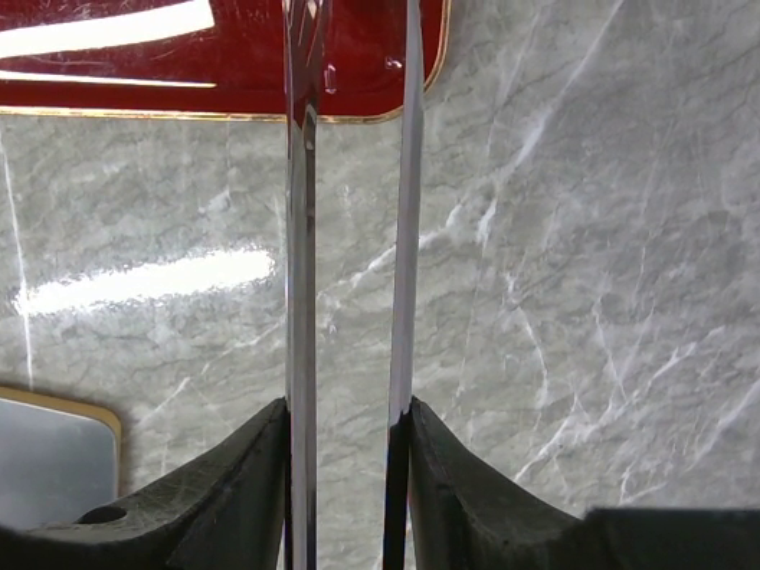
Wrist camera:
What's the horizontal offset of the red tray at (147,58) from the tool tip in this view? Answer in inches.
That's 3.3 inches left.
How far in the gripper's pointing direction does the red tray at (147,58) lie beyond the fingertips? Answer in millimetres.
Looks like 148 millimetres.
